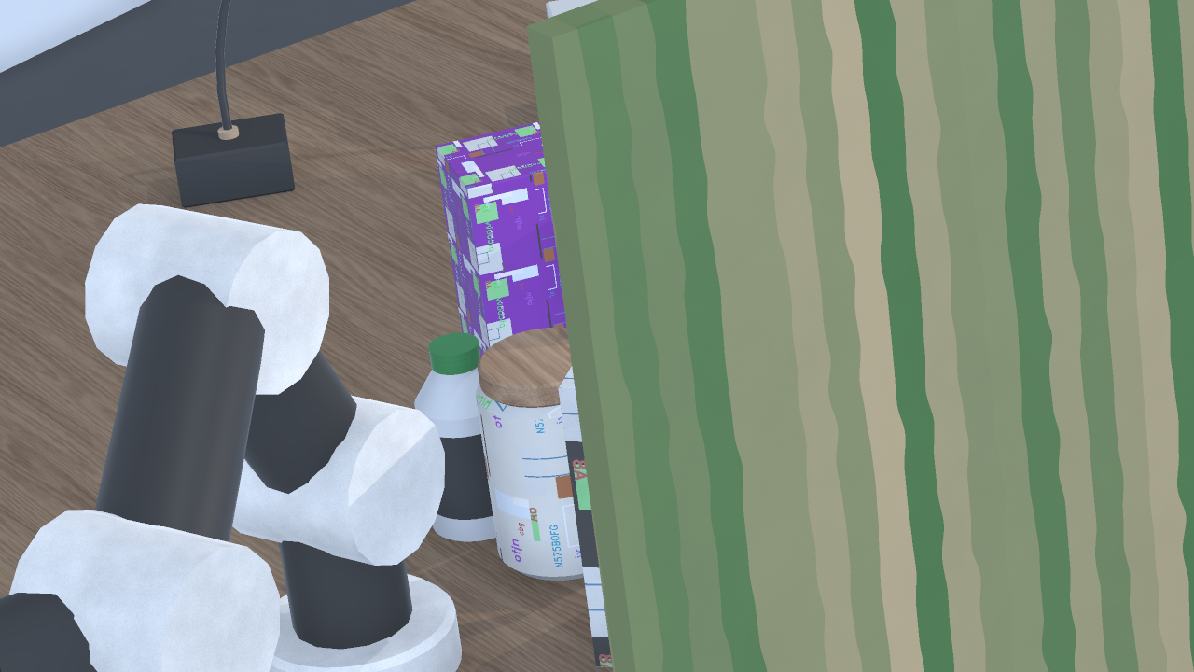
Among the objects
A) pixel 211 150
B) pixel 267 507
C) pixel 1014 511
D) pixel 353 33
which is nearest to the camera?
pixel 1014 511

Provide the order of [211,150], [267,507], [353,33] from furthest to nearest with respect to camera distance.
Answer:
1. [353,33]
2. [211,150]
3. [267,507]

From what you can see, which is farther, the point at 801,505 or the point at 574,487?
the point at 574,487

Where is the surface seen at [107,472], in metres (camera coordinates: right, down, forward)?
(-0.243, 0.068, 2.241)

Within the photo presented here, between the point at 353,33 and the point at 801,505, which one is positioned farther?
the point at 353,33

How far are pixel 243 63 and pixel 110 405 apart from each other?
56.8 cm

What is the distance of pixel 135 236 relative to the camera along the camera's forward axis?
2.40 meters

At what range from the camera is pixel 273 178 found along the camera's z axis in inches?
126.15

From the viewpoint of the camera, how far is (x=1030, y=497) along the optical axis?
2.12 meters

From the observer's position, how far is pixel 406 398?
289.3 cm

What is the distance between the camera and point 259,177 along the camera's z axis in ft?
10.51

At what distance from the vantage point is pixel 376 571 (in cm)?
252.5

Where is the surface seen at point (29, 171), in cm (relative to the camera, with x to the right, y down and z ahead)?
(-41.5, -12.0, 330.1)

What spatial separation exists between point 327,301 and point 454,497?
0.30 metres

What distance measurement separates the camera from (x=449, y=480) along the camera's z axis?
2693mm

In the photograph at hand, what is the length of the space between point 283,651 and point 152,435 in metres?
0.33

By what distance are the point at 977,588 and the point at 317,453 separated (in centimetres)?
48.3

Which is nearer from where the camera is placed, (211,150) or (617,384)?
(617,384)

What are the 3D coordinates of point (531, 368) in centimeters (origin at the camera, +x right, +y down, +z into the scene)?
(-3.8, 1.9, 261.5)

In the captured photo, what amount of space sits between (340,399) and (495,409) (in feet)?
0.53

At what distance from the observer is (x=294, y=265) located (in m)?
2.39

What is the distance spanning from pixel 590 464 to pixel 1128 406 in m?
0.30

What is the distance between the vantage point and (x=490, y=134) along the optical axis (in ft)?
9.08
